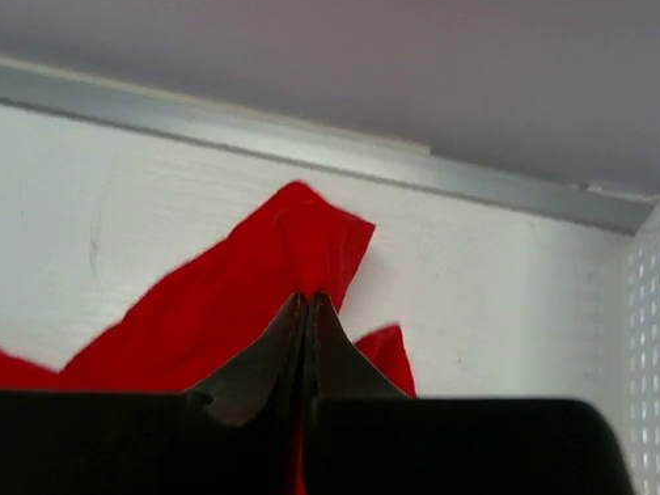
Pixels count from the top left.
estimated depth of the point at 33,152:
26.7cm
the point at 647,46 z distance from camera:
19.7cm
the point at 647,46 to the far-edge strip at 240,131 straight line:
19.2cm
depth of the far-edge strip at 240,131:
28.0cm
